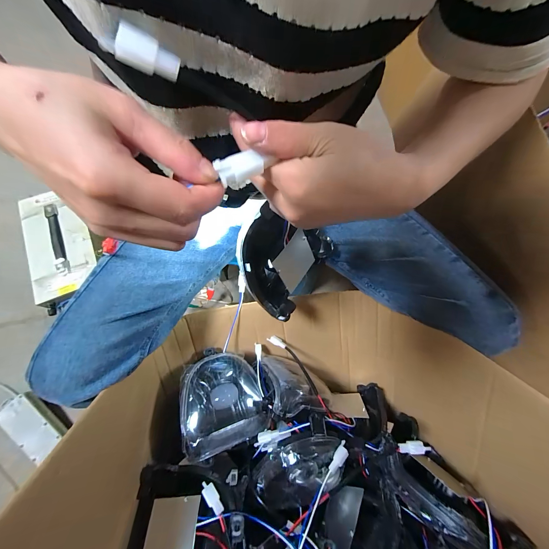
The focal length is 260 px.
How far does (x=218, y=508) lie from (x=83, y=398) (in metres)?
0.197

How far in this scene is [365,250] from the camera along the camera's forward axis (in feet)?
1.205

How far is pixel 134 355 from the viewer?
0.326 m

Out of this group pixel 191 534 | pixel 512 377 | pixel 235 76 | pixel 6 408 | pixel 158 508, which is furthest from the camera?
pixel 6 408

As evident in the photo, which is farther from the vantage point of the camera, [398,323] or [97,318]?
[398,323]

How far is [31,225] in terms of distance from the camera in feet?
2.075

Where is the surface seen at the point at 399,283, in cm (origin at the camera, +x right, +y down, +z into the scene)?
(16.6, 1.1, 33.8)

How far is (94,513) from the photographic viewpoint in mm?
275

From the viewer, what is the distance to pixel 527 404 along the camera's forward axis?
0.235 meters

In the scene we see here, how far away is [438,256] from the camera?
12.47 inches

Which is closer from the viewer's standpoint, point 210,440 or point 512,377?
point 512,377

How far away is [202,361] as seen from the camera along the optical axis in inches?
15.95

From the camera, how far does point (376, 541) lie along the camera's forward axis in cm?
29.5

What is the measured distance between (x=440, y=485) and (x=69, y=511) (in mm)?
406

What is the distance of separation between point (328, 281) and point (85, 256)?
0.604m

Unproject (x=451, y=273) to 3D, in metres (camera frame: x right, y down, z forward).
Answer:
(0.212, -0.001, 0.306)

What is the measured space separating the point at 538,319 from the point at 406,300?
146 mm

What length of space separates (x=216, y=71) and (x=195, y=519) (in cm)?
44.8

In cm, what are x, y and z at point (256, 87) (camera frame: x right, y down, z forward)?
(-1.3, -13.2, 18.0)

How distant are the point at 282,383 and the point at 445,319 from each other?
9.10 inches

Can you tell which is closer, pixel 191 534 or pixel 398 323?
pixel 191 534

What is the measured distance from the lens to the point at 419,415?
1.402ft

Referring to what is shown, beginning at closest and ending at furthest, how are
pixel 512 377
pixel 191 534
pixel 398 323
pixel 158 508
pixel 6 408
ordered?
1. pixel 512 377
2. pixel 191 534
3. pixel 158 508
4. pixel 398 323
5. pixel 6 408
